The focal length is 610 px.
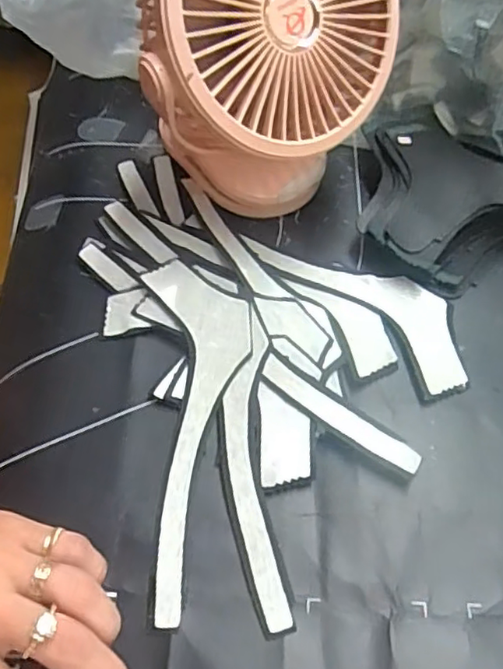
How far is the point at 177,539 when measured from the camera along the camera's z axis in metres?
0.28

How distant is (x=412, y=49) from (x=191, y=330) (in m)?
0.21

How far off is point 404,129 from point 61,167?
227 mm

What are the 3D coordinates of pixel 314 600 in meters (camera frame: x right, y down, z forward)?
(0.028, 0.120, 0.270)

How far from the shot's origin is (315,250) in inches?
14.41

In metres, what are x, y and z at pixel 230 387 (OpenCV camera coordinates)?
(-0.011, 0.027, 0.313)

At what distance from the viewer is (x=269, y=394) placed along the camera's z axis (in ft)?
1.02

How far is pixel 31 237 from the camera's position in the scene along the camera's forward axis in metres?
0.40

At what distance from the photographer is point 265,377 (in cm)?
31.3

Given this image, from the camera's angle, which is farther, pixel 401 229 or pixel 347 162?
pixel 347 162

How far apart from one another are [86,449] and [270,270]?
0.472ft

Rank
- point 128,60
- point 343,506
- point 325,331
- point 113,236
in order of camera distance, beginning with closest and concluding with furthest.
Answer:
point 343,506
point 325,331
point 113,236
point 128,60

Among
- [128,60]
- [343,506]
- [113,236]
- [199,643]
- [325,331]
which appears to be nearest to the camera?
[199,643]

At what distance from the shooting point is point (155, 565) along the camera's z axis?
276 millimetres

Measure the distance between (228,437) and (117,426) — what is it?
59mm

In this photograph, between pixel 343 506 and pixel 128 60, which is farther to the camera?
pixel 128 60

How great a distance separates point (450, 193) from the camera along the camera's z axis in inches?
14.00

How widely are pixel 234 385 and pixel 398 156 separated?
0.18 metres

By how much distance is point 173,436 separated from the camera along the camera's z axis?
0.31 metres

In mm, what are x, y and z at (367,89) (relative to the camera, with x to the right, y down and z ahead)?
(62, -130, 326)

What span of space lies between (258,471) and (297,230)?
16.2 centimetres

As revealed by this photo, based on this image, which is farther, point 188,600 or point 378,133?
point 378,133

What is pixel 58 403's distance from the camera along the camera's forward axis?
13.56 inches
